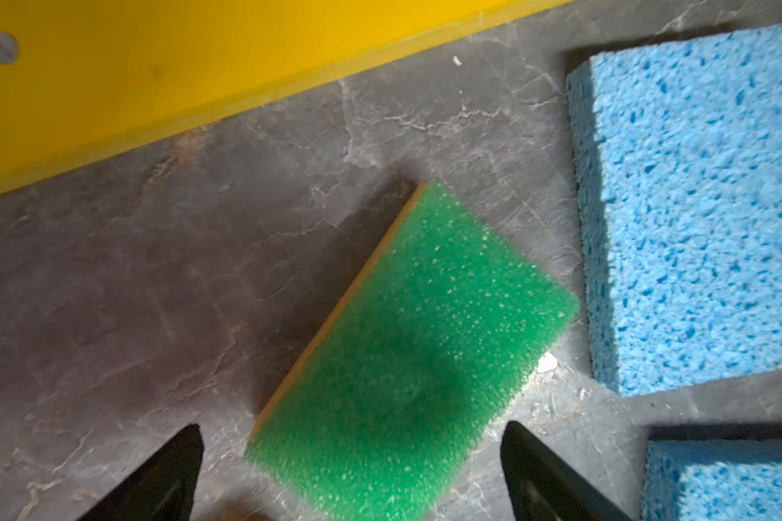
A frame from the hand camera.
**Question:** After a pan to centre the half-hidden blue sponge at pixel x=680, y=109 that goes twice as far as needed, on which side of centre does the half-hidden blue sponge at pixel x=680, y=109 end up, right or left?
**Answer:** left

**Question:** On a slide of this picture viewed from its reverse side, which way from the green sponge at pixel x=422, y=354 is the half-hidden blue sponge at pixel x=680, y=109, right or left?
**Answer:** left

**Question:** If you convert top-origin pixel y to y-up coordinates using y' = height - y, which has the smaller y', the green sponge at pixel x=422, y=354 or the half-hidden blue sponge at pixel x=680, y=109?
**Answer:** the green sponge

